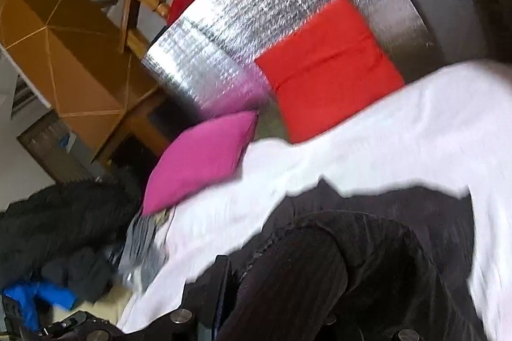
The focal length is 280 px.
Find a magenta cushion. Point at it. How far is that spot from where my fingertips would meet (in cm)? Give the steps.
Where the fingertips would meet: at (251, 265), depth ≈ 12.9 cm
Magenta cushion: at (205, 154), depth ≈ 74.6 cm
Ahead = object depth - fingertip depth = 74.6 - 12.9 = 61.7 cm
Right of the fingertips ≈ -12.0 cm
Down from the fingertips ≈ -13.2 cm
Straight-line distance = sqrt(ahead^2 + right^2 + down^2) = sqrt(61.7^2 + (-12.0)^2 + (-13.2)^2) = 64.2 cm
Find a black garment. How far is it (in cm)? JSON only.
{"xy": [54, 235], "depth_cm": 70.4}
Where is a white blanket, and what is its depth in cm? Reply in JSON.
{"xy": [417, 136], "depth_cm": 42.3}
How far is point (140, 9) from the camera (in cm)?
94.2
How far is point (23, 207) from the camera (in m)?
0.74
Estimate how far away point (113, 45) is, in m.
1.01
